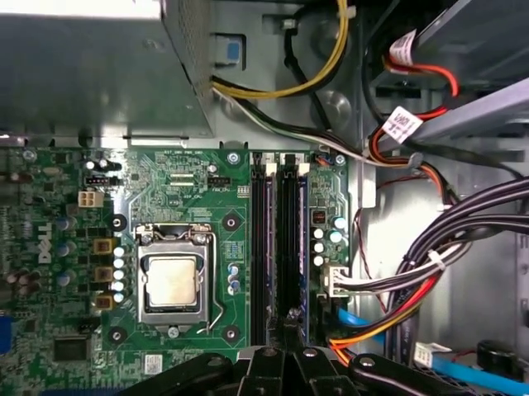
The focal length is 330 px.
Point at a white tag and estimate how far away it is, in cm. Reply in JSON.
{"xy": [402, 124], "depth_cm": 15.3}
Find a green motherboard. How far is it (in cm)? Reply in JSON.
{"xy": [186, 176], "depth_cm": 22.0}
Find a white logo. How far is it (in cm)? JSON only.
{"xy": [44, 248], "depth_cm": 21.3}
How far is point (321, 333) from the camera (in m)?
0.207
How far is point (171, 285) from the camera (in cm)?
21.3
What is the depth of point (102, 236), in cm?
21.6
